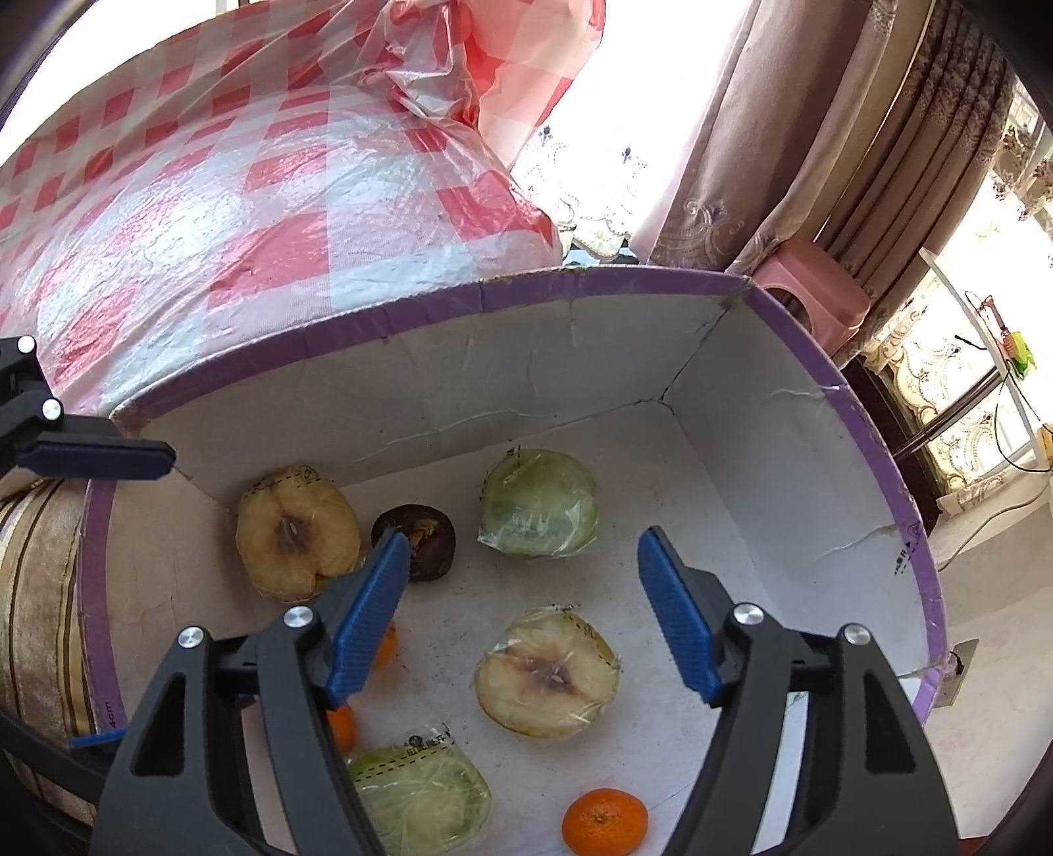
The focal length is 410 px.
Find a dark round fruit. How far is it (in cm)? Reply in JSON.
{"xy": [429, 530], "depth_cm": 18.2}
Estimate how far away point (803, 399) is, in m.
0.18
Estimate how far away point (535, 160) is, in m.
0.82
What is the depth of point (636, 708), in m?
0.17
